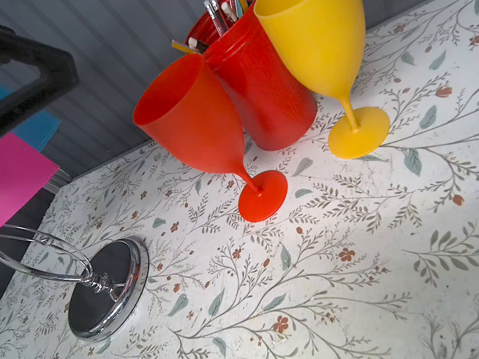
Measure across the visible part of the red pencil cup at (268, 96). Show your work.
Actual size ~ 14.7 cm
Endpoints: (227, 32), (297, 140)
Size in the image = sqrt((297 - 227)**2 + (140 - 32)**2) = 129 px
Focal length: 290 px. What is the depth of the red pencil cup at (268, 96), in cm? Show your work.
Distance from the camera = focal length * actual size / size in the image = 290 * 14.7 / 129 = 33.0 cm
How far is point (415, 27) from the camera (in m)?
0.387
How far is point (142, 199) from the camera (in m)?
0.528
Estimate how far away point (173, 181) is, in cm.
50.6
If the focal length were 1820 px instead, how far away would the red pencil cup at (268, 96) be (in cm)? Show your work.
Distance from the camera = focal length * actual size / size in the image = 1820 * 14.7 / 129 = 207.4 cm
